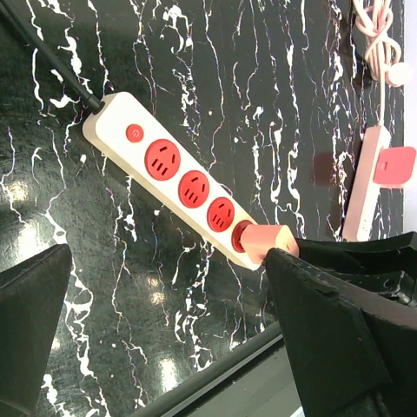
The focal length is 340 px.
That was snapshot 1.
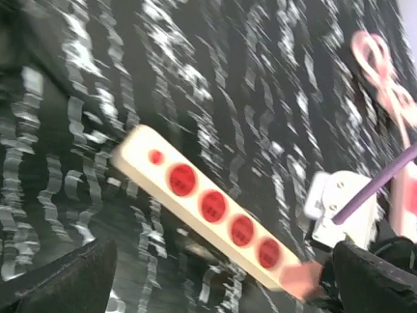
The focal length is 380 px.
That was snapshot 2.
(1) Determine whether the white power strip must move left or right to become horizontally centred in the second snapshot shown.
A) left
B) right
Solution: B)
